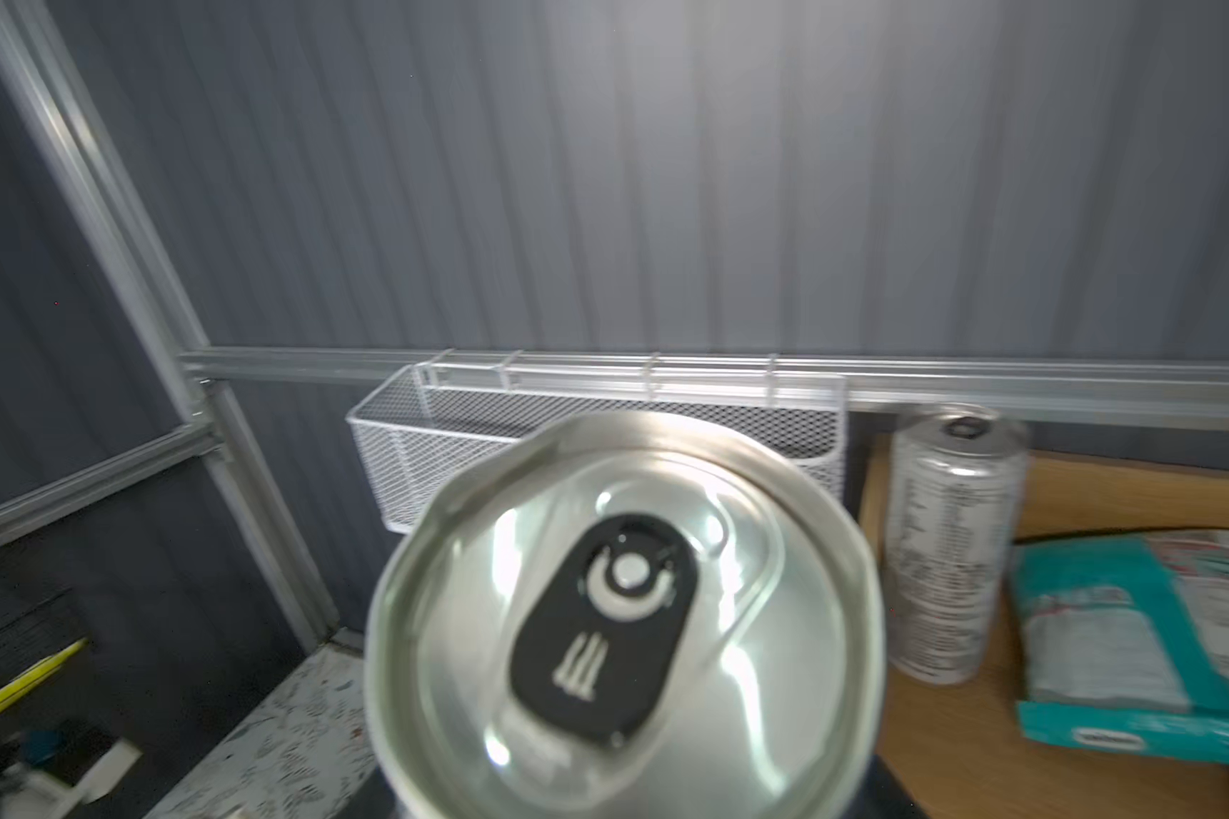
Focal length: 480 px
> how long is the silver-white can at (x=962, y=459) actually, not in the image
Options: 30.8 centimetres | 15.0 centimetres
15.0 centimetres
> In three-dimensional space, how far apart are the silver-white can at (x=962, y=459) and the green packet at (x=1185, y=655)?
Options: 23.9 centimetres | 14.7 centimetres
14.7 centimetres
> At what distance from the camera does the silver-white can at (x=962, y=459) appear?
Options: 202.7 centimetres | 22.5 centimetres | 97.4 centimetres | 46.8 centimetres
22.5 centimetres
